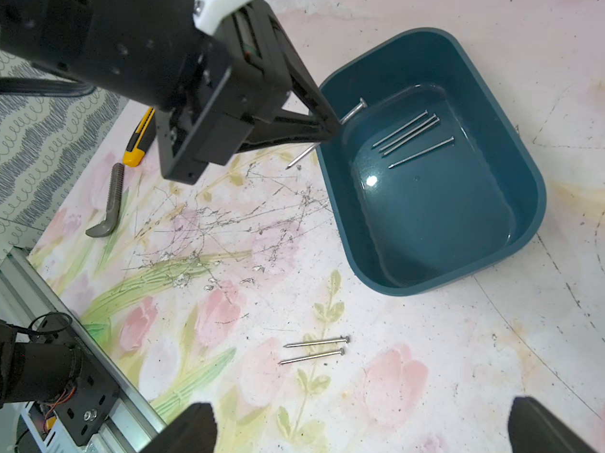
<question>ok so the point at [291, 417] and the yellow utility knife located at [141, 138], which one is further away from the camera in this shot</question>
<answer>The yellow utility knife located at [141, 138].</answer>
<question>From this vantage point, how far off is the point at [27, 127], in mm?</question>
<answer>Roughly 633 millimeters.</answer>
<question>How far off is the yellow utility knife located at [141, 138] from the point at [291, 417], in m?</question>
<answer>Roughly 0.473 meters.</answer>
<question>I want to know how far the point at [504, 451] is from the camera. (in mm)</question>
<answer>Roughly 225 millimeters.</answer>
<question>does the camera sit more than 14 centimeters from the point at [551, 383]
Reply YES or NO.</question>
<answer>YES.</answer>
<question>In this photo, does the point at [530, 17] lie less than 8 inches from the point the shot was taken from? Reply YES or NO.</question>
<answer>NO.</answer>
